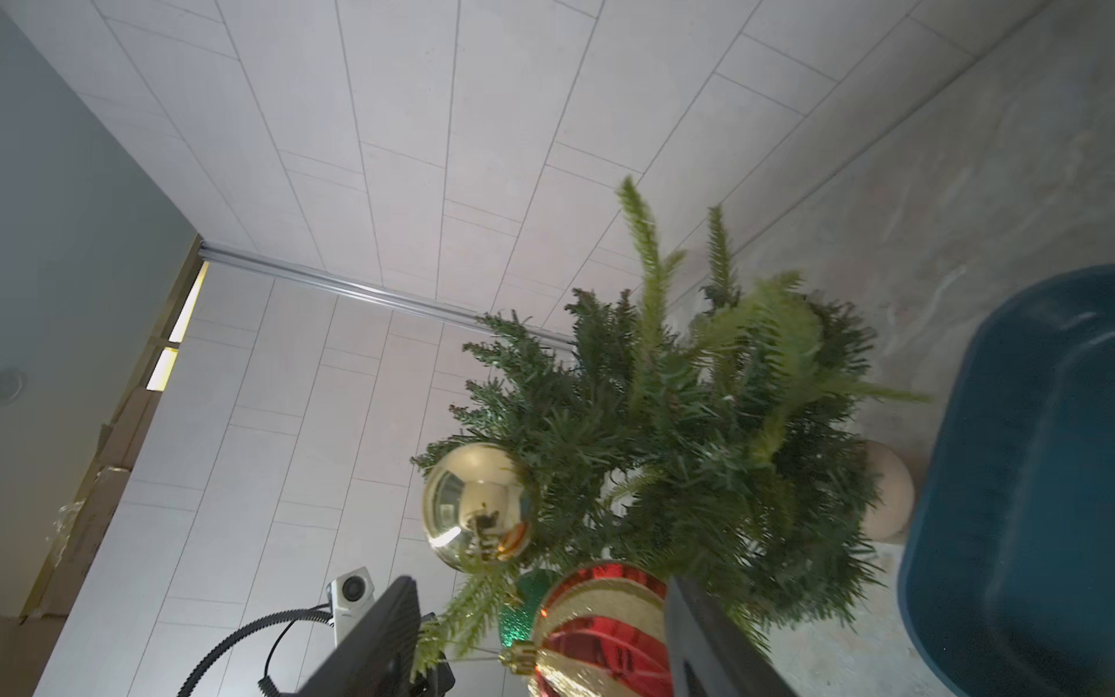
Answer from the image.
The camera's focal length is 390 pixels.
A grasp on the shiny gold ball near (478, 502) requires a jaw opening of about 5.0 centimetres.
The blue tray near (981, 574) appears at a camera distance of 26.9 centimetres.
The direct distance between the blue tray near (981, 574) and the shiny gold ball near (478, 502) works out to 35.4 centimetres.
